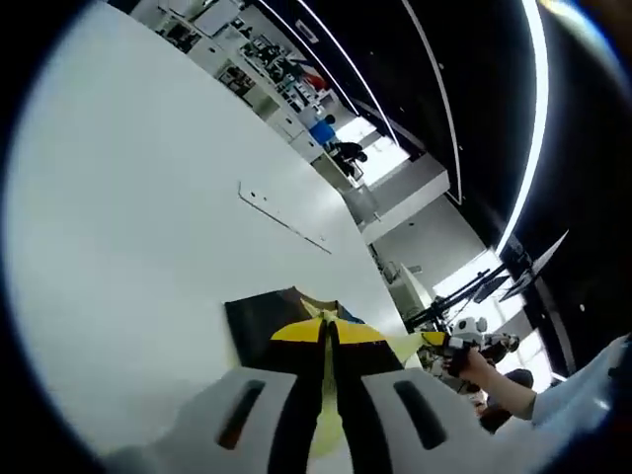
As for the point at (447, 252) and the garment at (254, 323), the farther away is the point at (447, 252).
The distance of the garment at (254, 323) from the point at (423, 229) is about 5.2 m.
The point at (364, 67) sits 3.5 m from the camera.
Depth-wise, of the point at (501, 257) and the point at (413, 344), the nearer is the point at (413, 344).
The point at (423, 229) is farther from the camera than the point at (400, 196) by 0.7 m.
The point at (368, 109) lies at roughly 5.4 m from the camera.
